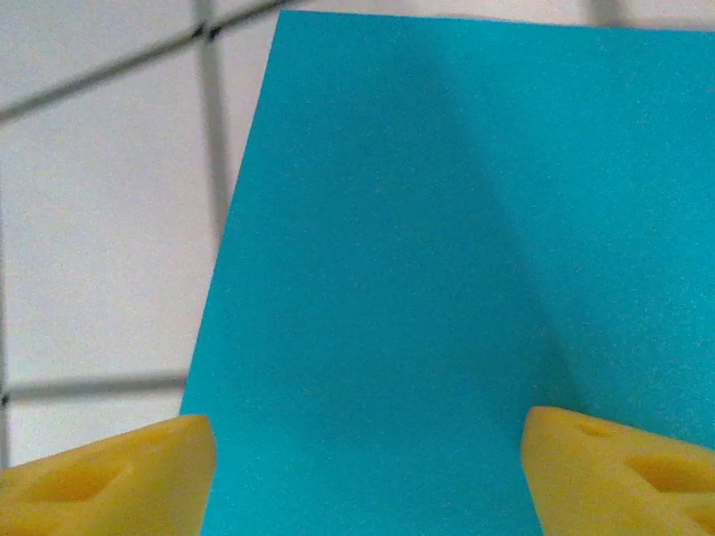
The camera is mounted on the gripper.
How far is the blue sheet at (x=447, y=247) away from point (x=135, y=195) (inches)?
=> Around 3.8in.
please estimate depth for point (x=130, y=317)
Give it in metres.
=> 0.133m.
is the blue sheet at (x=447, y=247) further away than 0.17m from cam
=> no
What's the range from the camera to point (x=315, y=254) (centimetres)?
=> Point (x=315, y=254) sits about 11.2cm away.
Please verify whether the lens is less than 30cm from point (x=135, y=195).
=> yes
